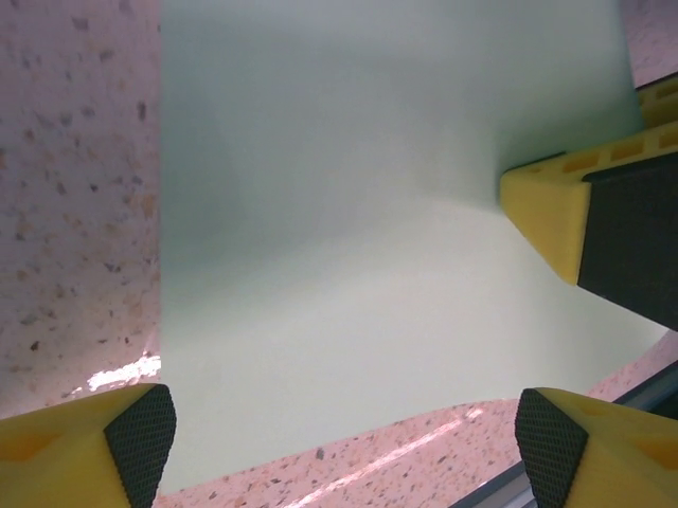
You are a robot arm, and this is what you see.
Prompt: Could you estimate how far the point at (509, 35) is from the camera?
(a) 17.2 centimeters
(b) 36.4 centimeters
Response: (a)

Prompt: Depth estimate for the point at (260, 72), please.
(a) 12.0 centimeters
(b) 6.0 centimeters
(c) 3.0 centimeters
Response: (a)

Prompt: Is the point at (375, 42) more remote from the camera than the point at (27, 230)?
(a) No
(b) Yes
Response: (b)

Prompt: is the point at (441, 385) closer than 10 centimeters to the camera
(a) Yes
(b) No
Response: (b)

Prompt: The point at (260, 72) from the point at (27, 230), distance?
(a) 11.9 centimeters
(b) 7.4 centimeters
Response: (b)

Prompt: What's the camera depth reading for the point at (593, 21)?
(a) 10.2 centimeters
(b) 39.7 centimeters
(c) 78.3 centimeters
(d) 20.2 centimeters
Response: (d)

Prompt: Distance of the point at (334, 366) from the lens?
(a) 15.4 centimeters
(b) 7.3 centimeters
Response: (a)

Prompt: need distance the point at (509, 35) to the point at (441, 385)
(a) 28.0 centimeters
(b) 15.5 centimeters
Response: (b)

